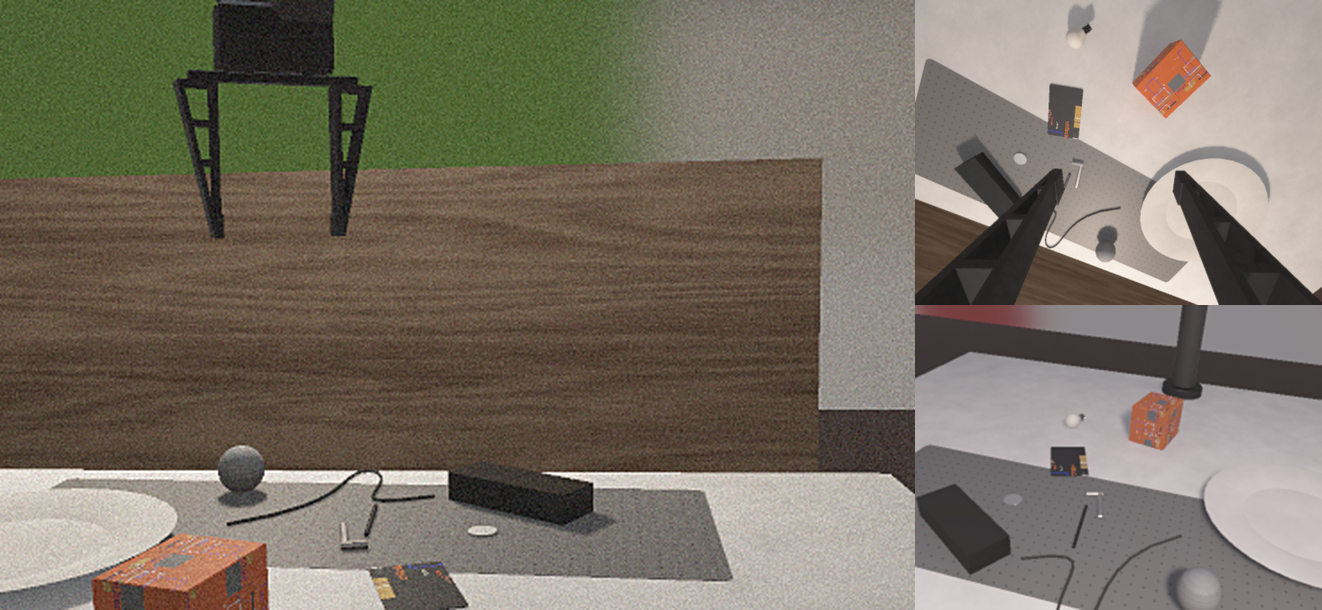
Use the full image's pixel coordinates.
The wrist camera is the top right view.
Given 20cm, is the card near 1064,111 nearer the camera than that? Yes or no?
No.
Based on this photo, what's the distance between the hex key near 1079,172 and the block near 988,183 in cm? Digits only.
16
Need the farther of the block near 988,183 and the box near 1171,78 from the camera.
block
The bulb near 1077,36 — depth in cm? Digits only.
30
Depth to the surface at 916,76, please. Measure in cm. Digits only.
34
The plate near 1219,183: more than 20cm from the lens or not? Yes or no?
Yes.
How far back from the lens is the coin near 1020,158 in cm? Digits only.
39
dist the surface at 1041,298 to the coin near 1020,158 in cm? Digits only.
54
